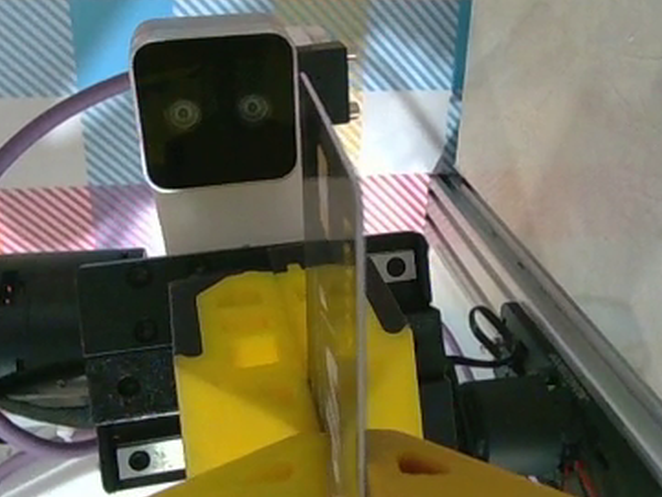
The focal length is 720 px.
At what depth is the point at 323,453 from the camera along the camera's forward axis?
85mm

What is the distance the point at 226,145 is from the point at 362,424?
5.03 inches

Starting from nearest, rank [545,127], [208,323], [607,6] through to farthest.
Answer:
[208,323], [607,6], [545,127]

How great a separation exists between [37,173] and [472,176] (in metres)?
0.40

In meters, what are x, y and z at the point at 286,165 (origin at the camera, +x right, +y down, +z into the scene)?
(-0.012, -0.023, 0.198)

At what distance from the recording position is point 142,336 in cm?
19.4

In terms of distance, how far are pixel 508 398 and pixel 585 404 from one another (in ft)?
0.15

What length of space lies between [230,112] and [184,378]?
7.8cm

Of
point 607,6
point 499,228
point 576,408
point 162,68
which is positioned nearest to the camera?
point 162,68

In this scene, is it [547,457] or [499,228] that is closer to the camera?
[547,457]

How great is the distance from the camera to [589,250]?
43.7 cm

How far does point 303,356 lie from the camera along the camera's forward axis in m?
0.14

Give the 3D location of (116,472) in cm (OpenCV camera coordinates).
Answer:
(-6.0, 6.2, 20.5)

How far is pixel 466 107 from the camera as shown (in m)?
0.62

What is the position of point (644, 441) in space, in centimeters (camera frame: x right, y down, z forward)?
(16.8, 10.3, 39.1)

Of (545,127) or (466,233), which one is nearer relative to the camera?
(545,127)

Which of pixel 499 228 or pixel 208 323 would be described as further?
pixel 499 228

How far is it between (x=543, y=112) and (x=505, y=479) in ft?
1.44

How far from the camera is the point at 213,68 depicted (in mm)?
183

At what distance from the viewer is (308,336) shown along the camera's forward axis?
13.4 cm

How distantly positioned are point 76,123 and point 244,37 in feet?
1.69

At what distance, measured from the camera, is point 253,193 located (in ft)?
0.66

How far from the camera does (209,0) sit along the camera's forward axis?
61.7 centimetres
